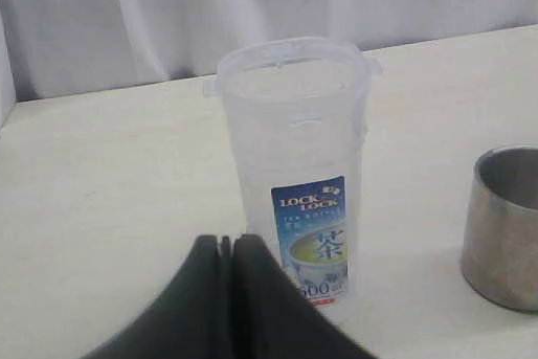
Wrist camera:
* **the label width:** 39 mm
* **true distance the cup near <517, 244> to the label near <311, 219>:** 122 mm
